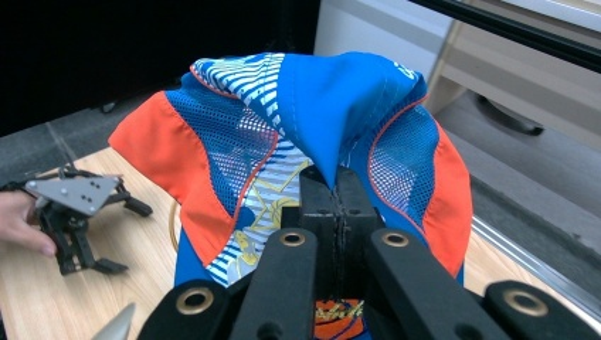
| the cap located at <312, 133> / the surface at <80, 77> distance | 1.68 m. |
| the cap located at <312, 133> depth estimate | 0.11 m. |
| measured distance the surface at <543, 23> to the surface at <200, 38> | 1.53 m. |
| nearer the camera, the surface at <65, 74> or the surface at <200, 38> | The surface at <65, 74>. |
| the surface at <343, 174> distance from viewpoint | 0.11 m. |
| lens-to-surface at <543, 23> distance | 0.98 m. |
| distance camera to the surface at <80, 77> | 1.39 m. |
